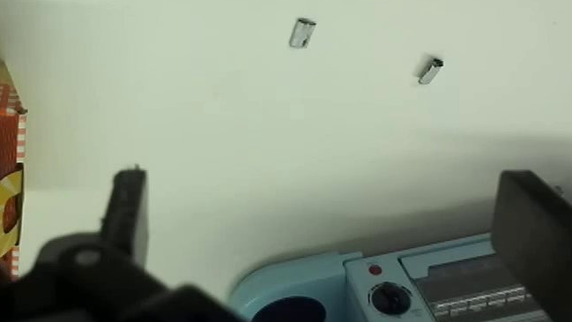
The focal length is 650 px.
1. Which is closer to where the photo was taken from, the spot at pixel 168,79 or the spot at pixel 255,258?
The spot at pixel 168,79
2. Of the spot at pixel 40,202 and the spot at pixel 353,310, is the latter farther from the camera?
Yes
3. The spot at pixel 299,176 — depth?
0.660 meters
4. How far off is the spot at pixel 256,131 from whoever took this picture?
0.612 meters
5. Give me the range from the camera to the spot at pixel 385,97.
0.625 meters
6. What is the direct line distance between the spot at pixel 168,79 and the spot at pixel 256,131?
0.103 meters
